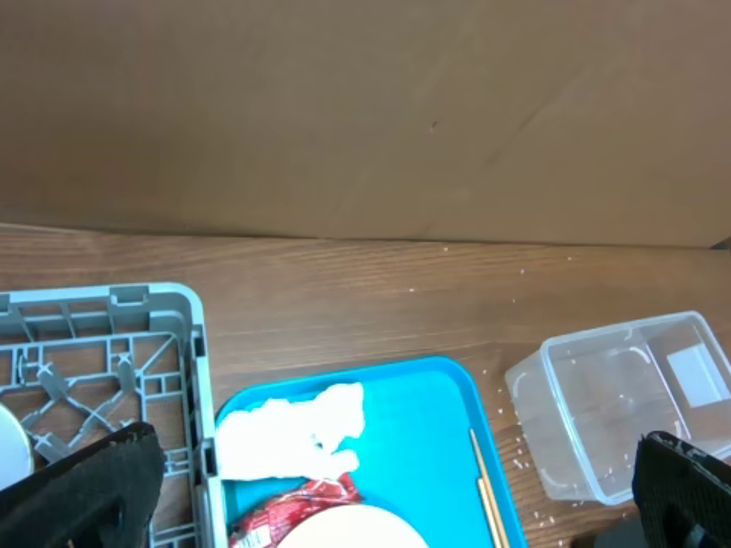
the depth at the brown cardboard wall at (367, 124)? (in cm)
44.5 cm
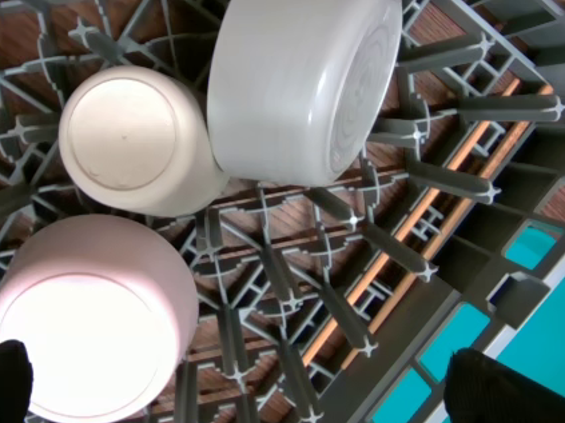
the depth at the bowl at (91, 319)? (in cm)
20.6 cm
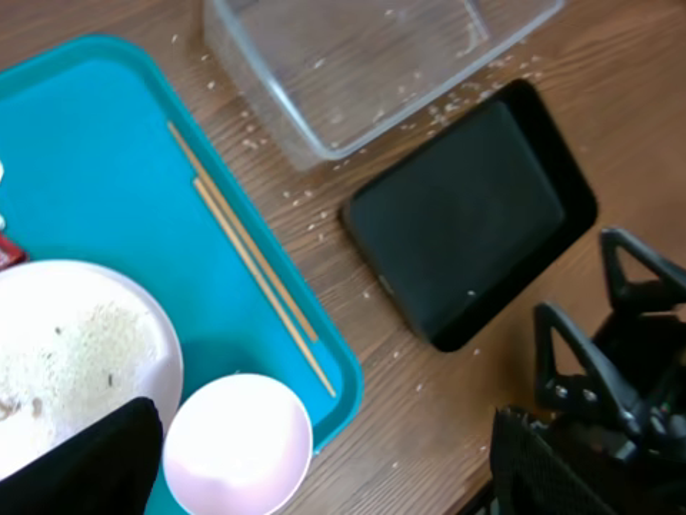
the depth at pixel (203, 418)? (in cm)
38.0 cm
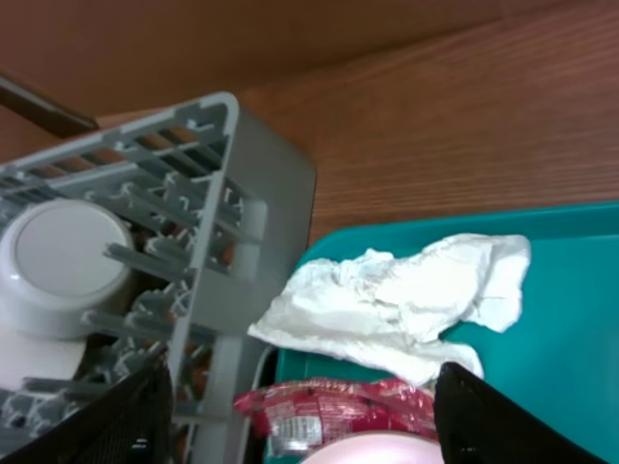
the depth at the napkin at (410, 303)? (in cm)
24.9 cm
